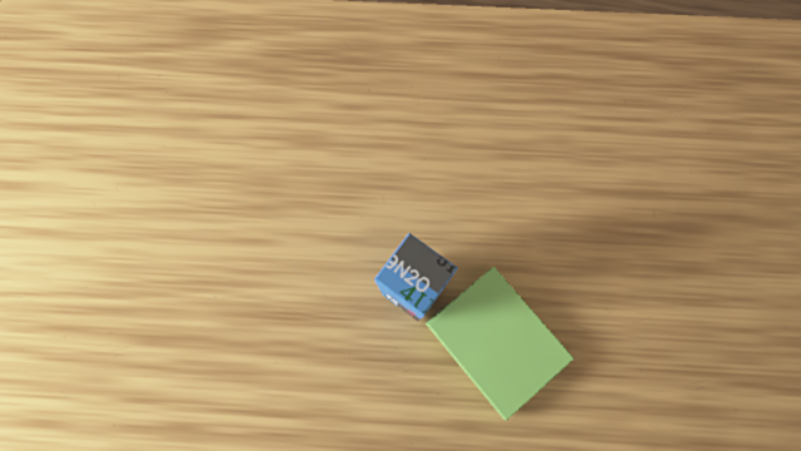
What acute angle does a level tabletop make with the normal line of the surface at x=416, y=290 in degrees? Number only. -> 90
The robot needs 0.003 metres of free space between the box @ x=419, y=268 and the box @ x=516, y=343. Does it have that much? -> yes
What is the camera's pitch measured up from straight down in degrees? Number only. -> 13
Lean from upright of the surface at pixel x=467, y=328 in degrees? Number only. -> 90
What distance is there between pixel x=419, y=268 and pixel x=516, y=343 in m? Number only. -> 0.109
